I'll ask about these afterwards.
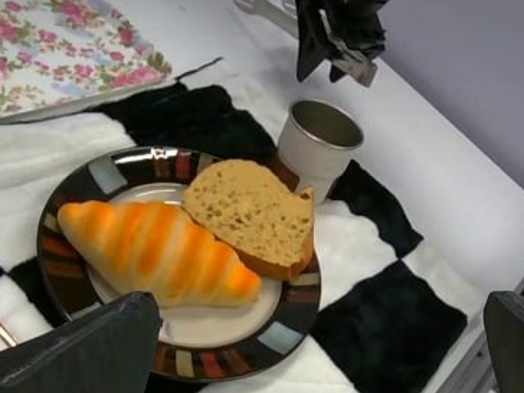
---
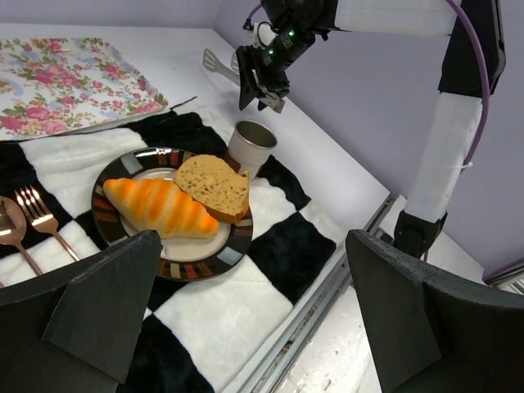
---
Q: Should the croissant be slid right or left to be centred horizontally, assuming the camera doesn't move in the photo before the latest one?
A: right
